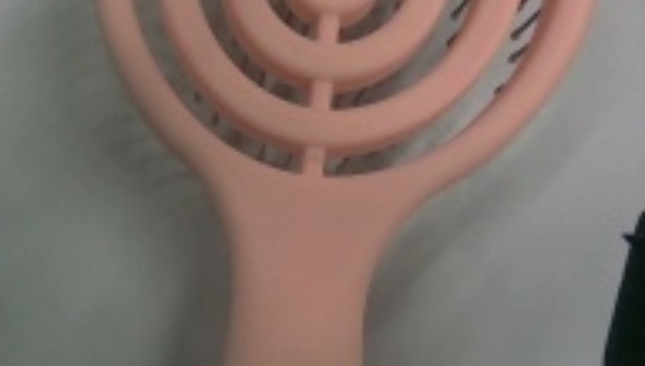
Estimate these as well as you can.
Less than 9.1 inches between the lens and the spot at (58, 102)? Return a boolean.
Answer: True
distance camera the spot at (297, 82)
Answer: Somewhere near 4.4 inches.
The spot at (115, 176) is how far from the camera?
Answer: 5.2 inches from the camera.
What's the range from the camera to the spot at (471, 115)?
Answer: It's 5.6 inches away.
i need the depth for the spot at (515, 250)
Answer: I'd estimate 5.4 inches.
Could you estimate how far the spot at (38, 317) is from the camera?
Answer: Its depth is about 4.9 inches.
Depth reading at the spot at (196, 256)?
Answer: Maybe 5.1 inches.
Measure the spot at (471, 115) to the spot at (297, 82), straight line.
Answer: Close to 1.7 inches.
